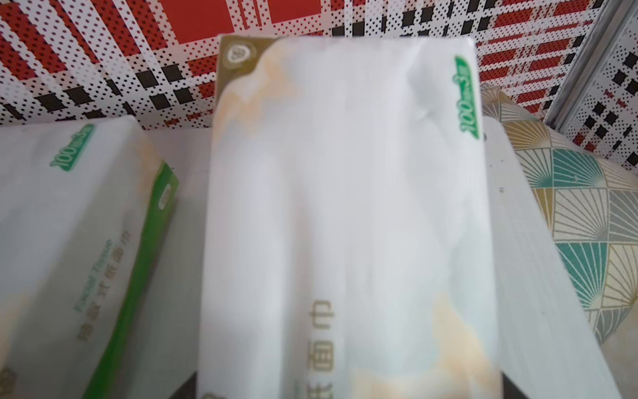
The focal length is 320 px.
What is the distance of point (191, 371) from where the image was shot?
14.1cm

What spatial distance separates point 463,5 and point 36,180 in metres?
0.54

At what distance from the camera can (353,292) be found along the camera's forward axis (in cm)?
7.3

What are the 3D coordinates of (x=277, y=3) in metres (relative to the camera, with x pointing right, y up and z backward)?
(-0.050, 0.227, -0.396)

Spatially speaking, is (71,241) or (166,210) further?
(166,210)

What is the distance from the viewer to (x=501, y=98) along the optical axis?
21.93 inches

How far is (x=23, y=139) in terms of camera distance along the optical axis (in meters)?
0.15

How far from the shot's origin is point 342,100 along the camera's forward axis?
0.09 metres

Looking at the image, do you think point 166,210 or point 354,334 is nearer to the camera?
point 354,334

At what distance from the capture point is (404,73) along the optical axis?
0.290 feet

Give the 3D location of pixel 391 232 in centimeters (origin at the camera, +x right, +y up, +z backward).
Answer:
(1.8, -0.7, -7.6)

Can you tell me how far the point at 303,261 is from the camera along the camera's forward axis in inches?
3.04

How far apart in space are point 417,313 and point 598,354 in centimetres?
11.5

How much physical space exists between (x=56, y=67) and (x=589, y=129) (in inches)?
36.39

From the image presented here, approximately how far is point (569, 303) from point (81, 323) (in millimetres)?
199

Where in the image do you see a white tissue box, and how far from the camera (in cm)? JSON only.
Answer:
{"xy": [344, 218], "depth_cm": 7.8}

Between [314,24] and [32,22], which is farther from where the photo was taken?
[314,24]

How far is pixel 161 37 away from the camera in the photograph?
1.276 ft
